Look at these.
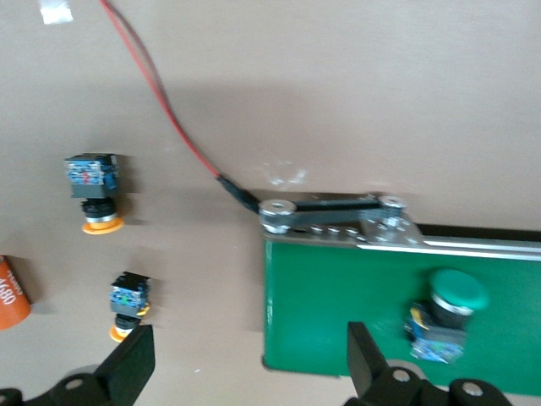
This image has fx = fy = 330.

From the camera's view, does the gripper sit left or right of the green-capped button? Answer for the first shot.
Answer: left
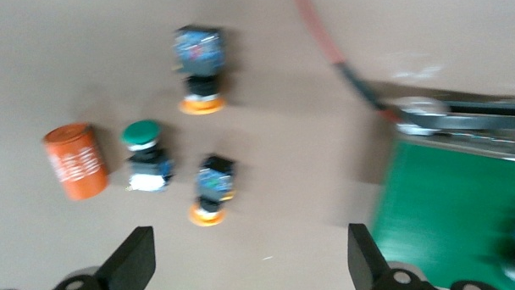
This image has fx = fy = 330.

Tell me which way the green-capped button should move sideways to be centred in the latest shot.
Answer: right
